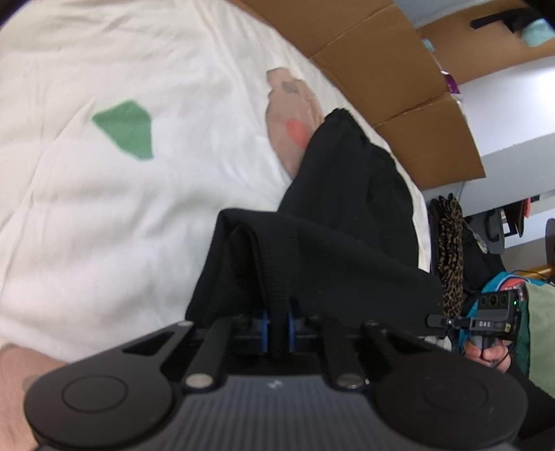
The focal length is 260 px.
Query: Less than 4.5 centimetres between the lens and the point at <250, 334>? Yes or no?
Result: no
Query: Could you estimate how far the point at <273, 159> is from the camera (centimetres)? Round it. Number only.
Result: 22
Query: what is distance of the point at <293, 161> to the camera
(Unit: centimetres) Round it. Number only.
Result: 24
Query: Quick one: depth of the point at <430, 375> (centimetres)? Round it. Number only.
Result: 5
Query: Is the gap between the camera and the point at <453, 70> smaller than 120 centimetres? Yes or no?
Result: yes
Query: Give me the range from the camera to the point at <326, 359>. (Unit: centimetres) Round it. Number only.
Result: 7
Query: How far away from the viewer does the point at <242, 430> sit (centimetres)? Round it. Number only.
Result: 4
